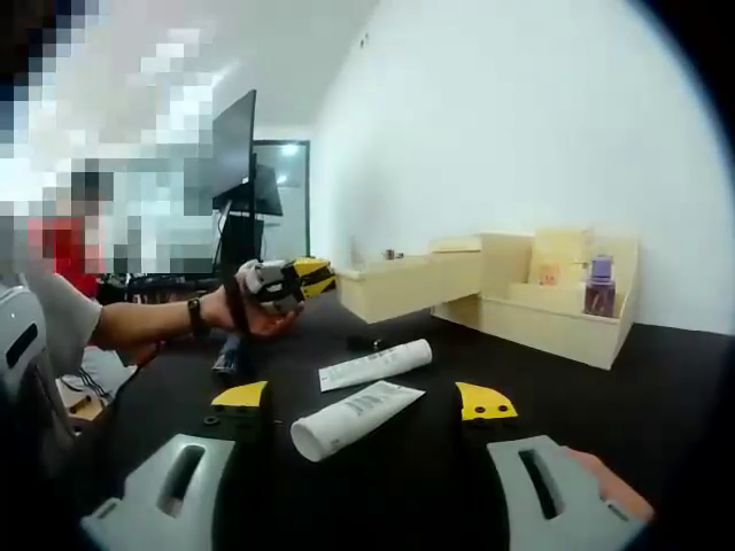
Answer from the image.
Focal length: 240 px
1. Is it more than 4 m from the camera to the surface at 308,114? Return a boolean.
false
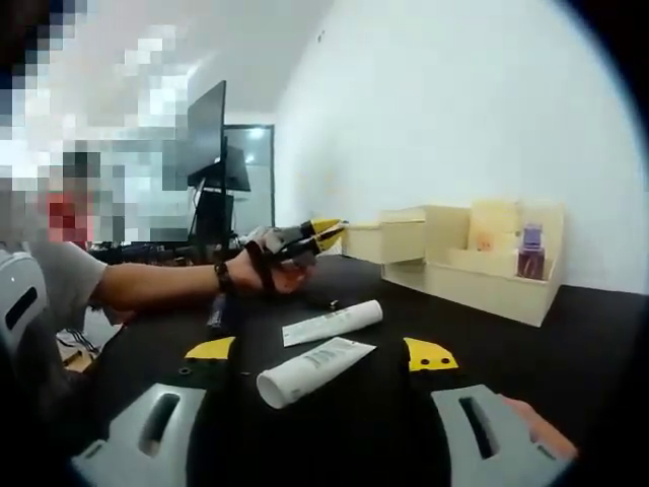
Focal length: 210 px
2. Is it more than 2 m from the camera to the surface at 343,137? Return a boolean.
false
